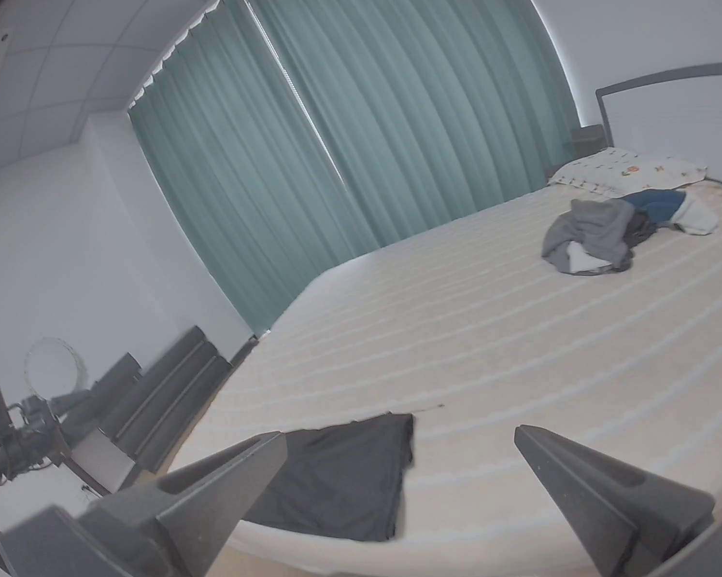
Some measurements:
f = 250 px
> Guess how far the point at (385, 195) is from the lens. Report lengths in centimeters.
Roughly 169.8cm.
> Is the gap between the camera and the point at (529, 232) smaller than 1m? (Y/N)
Y.
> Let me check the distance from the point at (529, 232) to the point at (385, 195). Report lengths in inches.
Roughly 44.3in.
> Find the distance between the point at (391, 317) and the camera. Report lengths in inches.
Roughly 28.6in.
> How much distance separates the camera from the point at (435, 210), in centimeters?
Roughly 165.6cm.
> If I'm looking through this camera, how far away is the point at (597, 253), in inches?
Roughly 15.3in.
